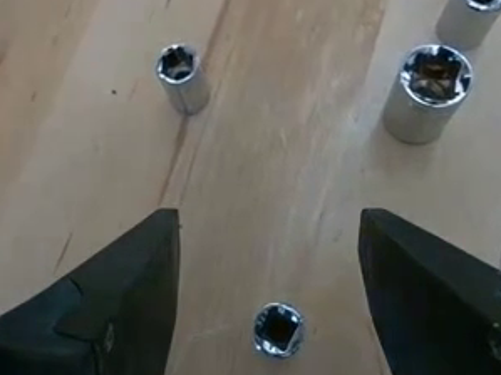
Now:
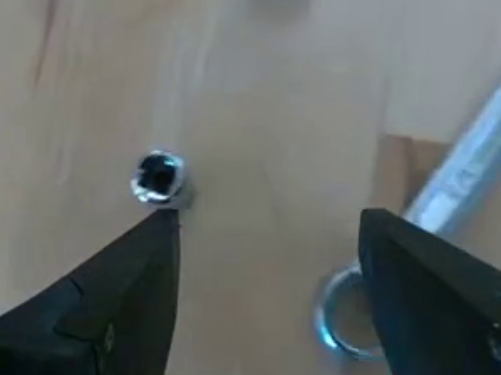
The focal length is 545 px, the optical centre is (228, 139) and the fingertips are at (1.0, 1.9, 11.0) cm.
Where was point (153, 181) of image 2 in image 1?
[269, 331]
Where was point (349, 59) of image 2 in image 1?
[465, 220]
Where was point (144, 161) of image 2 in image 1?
[264, 311]
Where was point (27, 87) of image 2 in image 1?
[152, 201]
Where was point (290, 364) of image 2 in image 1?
out of view
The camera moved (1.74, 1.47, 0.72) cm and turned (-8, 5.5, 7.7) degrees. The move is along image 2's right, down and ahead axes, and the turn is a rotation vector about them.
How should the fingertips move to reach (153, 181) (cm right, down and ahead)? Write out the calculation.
Match in image 1: (269, 331)
Lens distortion: small
With the camera's turn undone = (269, 331) rotated by (8, -5.5, -7.7) degrees = (235, 245)
Parallax in x = 235 - 153 = 82 px
Pixels from centre = 235 - 228 = 7 px
Depth = (focal length * move right - pixels from centre * move ahead) / parallax = (545 * 1.74 - 7 * 0.72) / 82 = (948.3 - 5.04) / 82 = 943.26 / 82 = 11.5 cm
Right of the camera = (x - centre x) * depth / focal length = (153 - 228) * 11.5 / 545 = -1.6 cm
Down from the camera = (y - centre y) * depth / focal length = (181 - 139) * 11.5 / 545 = 0.9 cm
From the fingertips = (right, down, depth) - fingertips = (-1.6, 0.9, 11.5) - (1.0, 1.9, 11.0) = (-2.6, -1.0, 0.5) cm
Between the fingers? maybe
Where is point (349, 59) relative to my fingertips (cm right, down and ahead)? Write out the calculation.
Match in image 1: (465, 220)
Lens distortion: small
With the camera's turn undone = (465, 220) rotated by (8, -5.5, -7.7) degrees = (407, 114)
Parallax in x = 407 - 349 = 58 px
Pixels from centre = 407 - 228 = 179 px
Depth = (focal length * move right - pixels from centre * move ahead) / parallax = (545 * 1.74 - 179 * 0.72) / 58 = (948.3 - 128.88) / 58 = 819.42 / 58 = 14.1 cm
Right of the camera = (x - centre x) * depth / focal length = (349 - 228) * 14.1 / 545 = 3.1 cm
Down from the camera = (y - centre y) * depth / focal length = (59 - 139) * 14.1 / 545 = -2.1 cm
From the fingertips = (right, down, depth) - fingertips = (3.1, -2.1, 14.1) - (1.0, 1.9, 11.0) = (2.1, -4.0, 3.1) cm
Between the fingers? no
